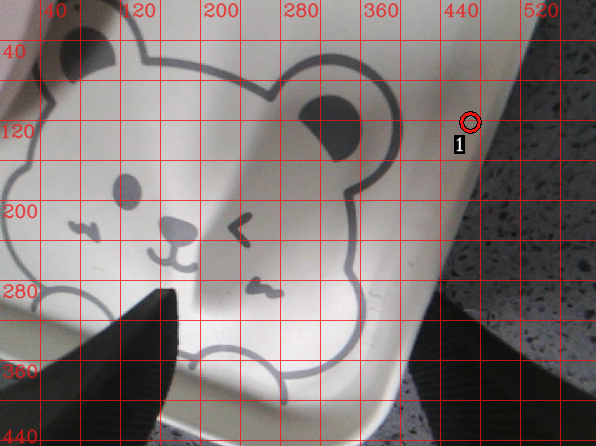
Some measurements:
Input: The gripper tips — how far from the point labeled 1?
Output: 67 millimeters
